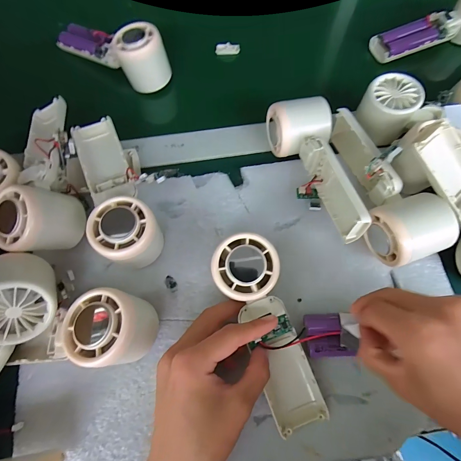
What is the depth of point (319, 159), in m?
0.26
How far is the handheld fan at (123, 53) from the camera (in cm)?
35.2
